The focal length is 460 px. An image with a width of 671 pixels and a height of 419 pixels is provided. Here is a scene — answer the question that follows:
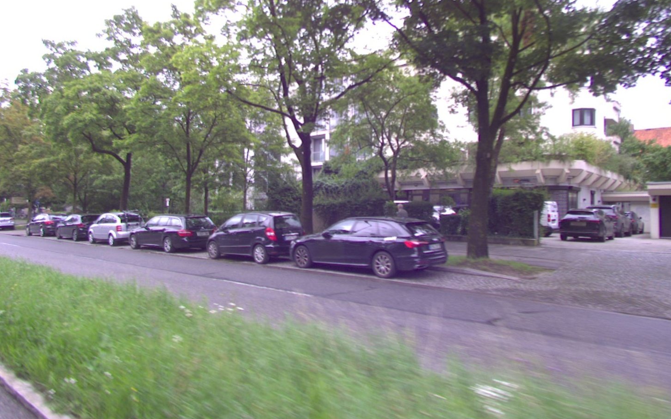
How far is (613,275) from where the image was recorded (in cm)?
1163

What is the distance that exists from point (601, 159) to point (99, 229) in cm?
3026

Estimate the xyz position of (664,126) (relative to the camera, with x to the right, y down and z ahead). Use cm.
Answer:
(5444, -1330, 7638)

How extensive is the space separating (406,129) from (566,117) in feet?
58.8

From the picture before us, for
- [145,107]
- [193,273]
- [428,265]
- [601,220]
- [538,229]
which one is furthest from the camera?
[145,107]

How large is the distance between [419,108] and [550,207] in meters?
7.80

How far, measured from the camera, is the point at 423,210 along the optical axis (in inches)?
859

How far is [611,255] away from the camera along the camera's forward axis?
1508cm

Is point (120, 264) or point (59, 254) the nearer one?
point (120, 264)

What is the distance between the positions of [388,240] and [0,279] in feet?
25.0

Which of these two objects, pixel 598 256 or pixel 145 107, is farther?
pixel 145 107

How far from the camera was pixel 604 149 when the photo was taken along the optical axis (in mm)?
30152

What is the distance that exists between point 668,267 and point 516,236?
705 cm

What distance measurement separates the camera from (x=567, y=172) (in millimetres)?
26463

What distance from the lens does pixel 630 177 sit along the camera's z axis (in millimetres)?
36852

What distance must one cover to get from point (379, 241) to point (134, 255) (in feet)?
35.4

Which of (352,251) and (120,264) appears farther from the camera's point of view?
(120,264)

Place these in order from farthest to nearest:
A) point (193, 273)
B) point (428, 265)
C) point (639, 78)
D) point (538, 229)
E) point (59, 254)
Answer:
point (538, 229), point (59, 254), point (639, 78), point (193, 273), point (428, 265)

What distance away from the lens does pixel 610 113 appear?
3778 centimetres

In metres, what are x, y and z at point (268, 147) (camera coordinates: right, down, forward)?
(-5.15, -4.64, 35.29)

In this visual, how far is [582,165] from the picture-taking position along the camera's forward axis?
26764 millimetres

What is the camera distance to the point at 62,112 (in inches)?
911

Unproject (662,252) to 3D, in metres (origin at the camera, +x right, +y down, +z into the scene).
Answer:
(11.05, 1.42, 15.70)
